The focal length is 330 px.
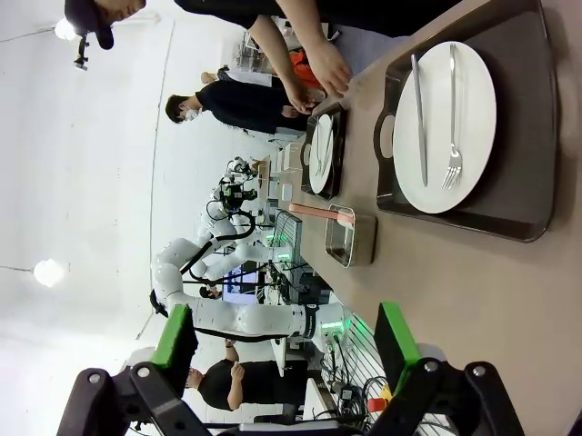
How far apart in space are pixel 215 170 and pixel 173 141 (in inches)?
27.61

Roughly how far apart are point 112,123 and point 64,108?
82.8 centimetres

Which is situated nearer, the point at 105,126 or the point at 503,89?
the point at 503,89

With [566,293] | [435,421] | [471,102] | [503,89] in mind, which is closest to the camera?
[566,293]

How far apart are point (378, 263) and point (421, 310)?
7.00 inches

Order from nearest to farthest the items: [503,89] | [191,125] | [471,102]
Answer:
[503,89] < [471,102] < [191,125]

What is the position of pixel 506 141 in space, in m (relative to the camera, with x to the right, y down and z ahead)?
(0.255, -0.100, 0.327)

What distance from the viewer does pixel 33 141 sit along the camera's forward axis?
3553mm

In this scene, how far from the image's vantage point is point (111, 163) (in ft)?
12.949

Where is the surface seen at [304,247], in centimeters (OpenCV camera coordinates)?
(4.8, 8.8, 128.5)

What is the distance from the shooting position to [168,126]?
13.393 ft

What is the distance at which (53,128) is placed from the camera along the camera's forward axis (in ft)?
11.930

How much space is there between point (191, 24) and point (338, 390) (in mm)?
4754

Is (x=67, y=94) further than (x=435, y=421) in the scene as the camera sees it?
Yes

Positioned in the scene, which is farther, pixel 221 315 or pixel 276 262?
pixel 276 262

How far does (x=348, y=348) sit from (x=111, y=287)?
413.0cm

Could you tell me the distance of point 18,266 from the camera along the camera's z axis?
12.046 feet

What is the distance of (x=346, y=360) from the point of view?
111.7cm

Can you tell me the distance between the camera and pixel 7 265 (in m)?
3.601

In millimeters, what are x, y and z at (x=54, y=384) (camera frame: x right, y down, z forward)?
(-2669, 1794, 2693)

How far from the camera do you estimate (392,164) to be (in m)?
0.597

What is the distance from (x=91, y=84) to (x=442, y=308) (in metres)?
4.916

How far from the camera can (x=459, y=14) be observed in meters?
0.390
